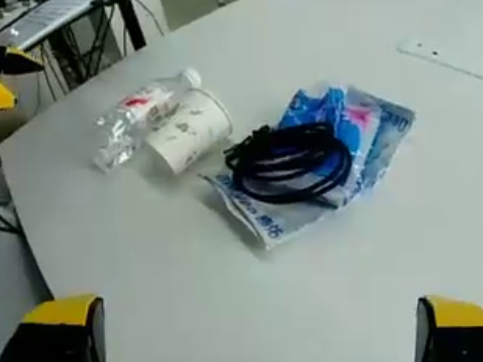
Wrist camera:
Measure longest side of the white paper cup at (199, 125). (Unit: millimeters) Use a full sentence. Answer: The true length of the white paper cup at (199, 125), not its pixel size, is 82 mm.
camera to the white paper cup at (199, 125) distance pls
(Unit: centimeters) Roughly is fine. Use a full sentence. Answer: The distance from the camera to the white paper cup at (199, 125) is 33 cm.
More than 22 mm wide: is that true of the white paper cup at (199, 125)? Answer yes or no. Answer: yes
